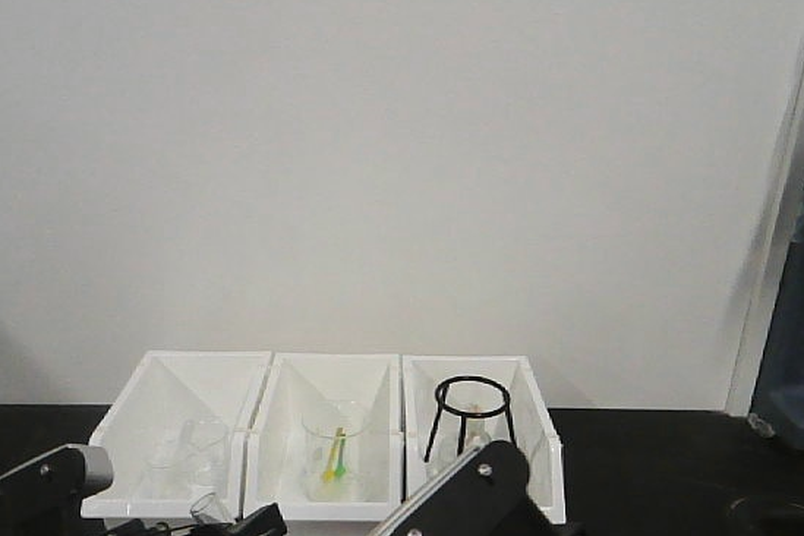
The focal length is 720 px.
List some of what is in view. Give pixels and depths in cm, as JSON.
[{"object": "yellow plastic spatula", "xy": [330, 472], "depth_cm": 82.4}, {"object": "glass beaker with spatulas", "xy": [334, 456], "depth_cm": 81.5}, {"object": "small glass beaker", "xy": [177, 454], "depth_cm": 87.9}, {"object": "green plastic spatula", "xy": [340, 470], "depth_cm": 82.8}]
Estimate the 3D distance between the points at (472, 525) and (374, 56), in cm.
65.5
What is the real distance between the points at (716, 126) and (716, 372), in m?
0.327
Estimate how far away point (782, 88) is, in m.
0.813
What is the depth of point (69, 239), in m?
0.907
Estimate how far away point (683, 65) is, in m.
0.809
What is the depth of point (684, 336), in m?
0.946
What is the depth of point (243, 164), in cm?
85.8
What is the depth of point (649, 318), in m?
0.937
